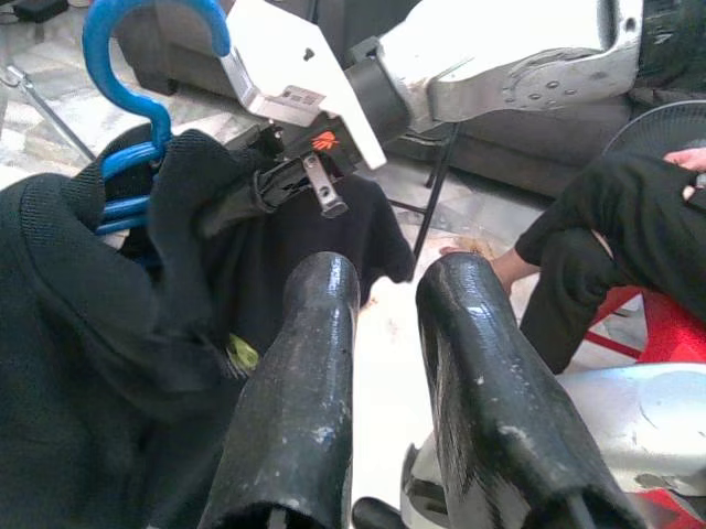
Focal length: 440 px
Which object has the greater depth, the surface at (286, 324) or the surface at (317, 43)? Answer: surface at (317, 43)
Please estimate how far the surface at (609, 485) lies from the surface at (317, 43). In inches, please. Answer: 7.5
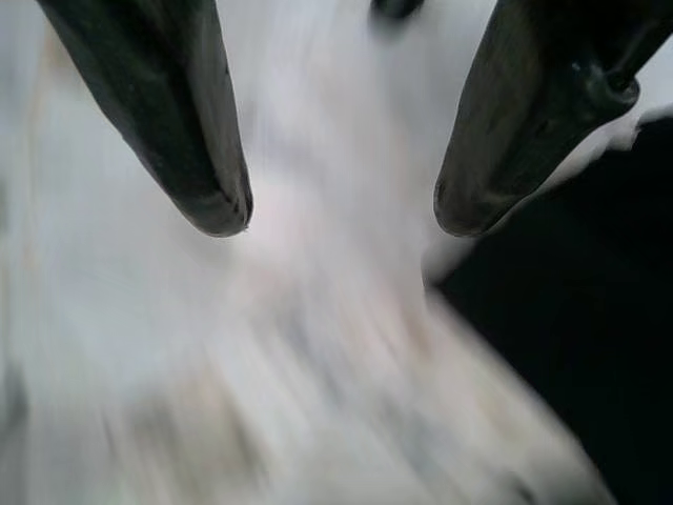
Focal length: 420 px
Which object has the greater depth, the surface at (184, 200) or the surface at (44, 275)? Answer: surface at (44, 275)
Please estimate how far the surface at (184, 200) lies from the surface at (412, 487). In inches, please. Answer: 39.5
